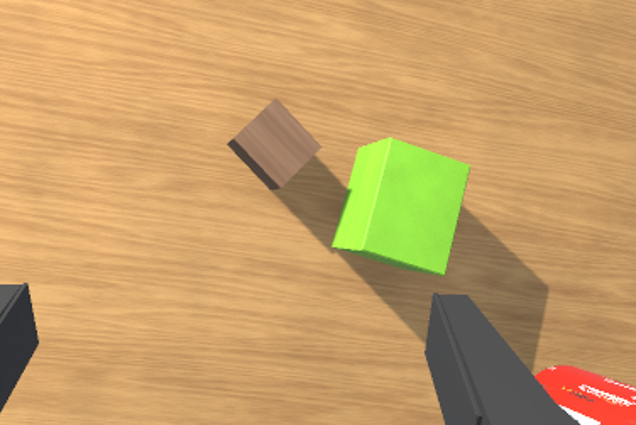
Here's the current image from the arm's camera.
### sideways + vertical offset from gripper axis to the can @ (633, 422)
165 mm to the right and 141 mm down, roughly.

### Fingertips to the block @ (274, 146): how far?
Around 189 mm to the block @ (274, 146).

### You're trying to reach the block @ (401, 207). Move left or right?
Confirmed: right.

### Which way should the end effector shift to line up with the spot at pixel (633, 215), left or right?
Right!

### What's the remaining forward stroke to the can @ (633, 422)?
108 mm along the approach axis.

